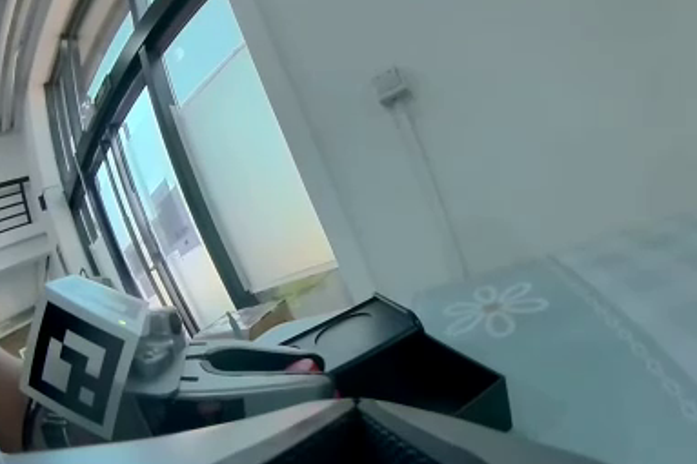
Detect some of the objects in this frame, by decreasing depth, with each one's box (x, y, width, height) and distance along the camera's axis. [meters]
- brown cardboard box: [197, 300, 96, 40], 1.093 m
- white power socket: [371, 67, 40, 40], 0.655 m

